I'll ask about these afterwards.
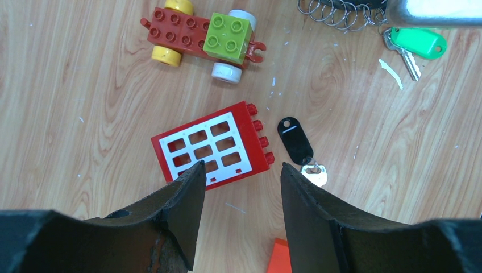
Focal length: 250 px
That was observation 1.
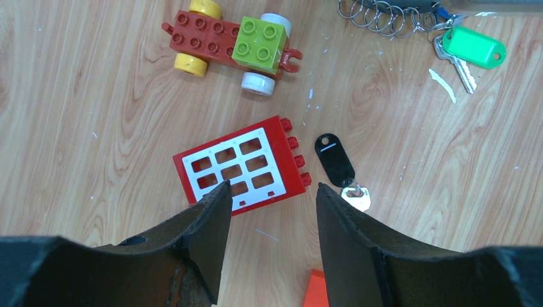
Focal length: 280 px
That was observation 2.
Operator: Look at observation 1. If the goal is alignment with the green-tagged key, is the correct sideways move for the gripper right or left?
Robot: right
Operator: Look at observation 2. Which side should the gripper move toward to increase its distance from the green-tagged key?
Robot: left
